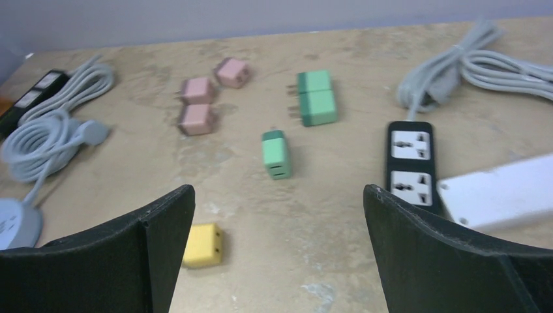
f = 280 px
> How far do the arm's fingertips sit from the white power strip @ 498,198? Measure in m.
0.224
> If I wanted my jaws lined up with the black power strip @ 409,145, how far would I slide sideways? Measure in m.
right: 0.133
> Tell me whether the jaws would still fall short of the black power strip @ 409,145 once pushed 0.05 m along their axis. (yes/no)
yes
